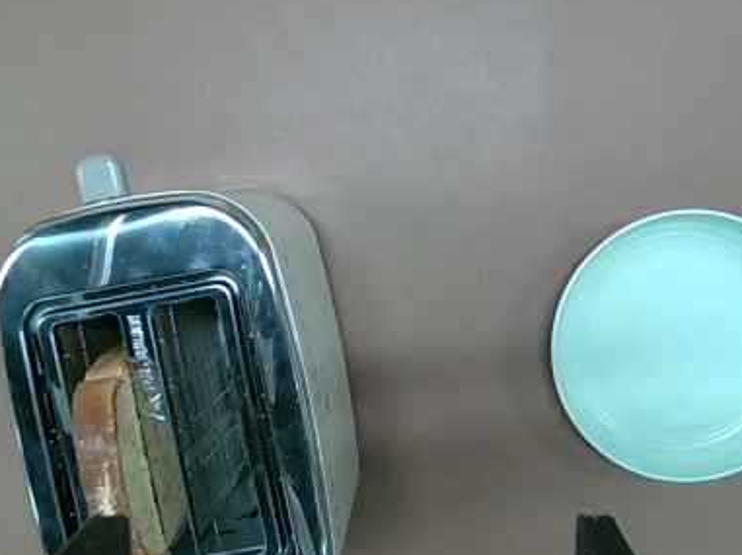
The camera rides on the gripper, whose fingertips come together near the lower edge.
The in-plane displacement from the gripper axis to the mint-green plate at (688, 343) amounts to 0.220 m right and 0.044 m down.
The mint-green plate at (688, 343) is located 0.450 m from the end effector's fingertips.
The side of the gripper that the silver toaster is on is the left.
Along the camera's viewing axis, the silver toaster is 0.401 m out.
